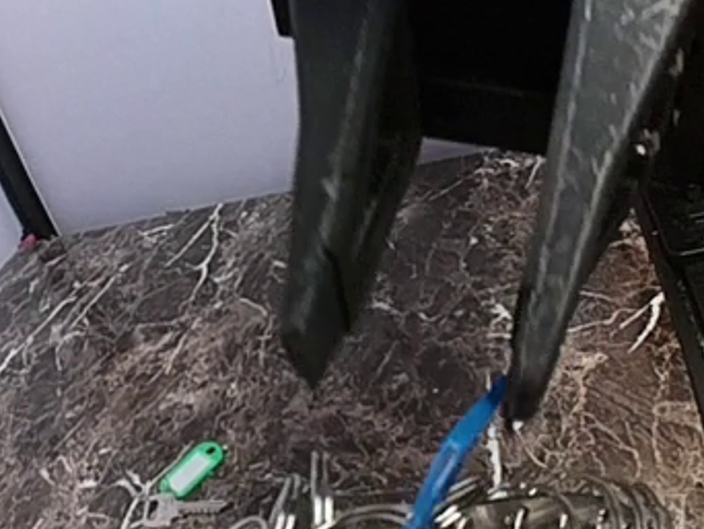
Query: Who is nearer to the camera, the spot at pixel <698, 272> or the spot at pixel <213, 48>?
Result: spot at pixel <698, 272>
Query: Who is nearer to the camera, the spot at pixel <593, 385> or the spot at pixel <379, 66>?
Result: spot at pixel <379, 66>
Query: Who is nearer to the camera, the spot at pixel <188, 106> or the spot at pixel <462, 377>?
Result: spot at pixel <462, 377>
Query: I'd like the distance from the camera to the spot at pixel <674, 276>. (in cm) Just the number.
Result: 44.0
Query: Kindly provide the distance between the spot at pixel <213, 48> and the spot at pixel <188, 106>. (in cm) Just the number.
Result: 8.1
